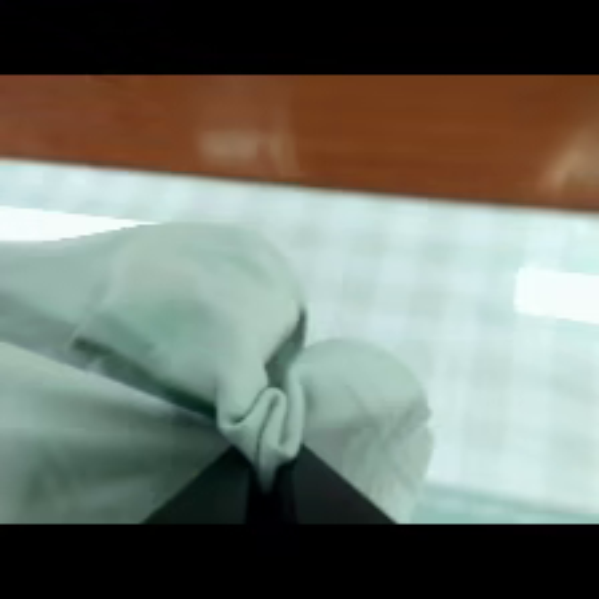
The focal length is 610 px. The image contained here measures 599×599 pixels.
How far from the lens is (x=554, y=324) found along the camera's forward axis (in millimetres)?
647

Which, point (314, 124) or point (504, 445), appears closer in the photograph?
point (504, 445)

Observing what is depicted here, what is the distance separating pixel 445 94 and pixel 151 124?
1.363 ft

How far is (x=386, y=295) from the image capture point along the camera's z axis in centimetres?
69.8

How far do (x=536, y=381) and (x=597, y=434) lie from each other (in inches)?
2.85

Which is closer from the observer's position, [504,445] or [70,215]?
[504,445]

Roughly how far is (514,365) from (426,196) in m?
0.25

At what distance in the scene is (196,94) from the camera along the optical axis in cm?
91.1

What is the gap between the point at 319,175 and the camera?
799 mm

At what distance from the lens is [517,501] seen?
0.56 metres

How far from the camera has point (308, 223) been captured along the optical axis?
77.0 centimetres

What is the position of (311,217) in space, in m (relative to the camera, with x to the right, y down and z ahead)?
(0.065, -0.145, 0.773)

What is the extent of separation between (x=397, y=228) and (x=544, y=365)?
0.23 m

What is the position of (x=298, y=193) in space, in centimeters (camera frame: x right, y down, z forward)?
(4.9, -18.0, 79.3)

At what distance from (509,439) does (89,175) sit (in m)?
0.64

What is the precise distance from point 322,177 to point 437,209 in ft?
0.50

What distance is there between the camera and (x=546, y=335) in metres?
0.64

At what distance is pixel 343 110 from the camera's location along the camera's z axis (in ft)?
2.80

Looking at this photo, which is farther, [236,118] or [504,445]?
[236,118]

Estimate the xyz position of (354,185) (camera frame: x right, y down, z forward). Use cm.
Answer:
(12.0, -18.8, 78.2)

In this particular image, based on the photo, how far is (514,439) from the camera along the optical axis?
590mm
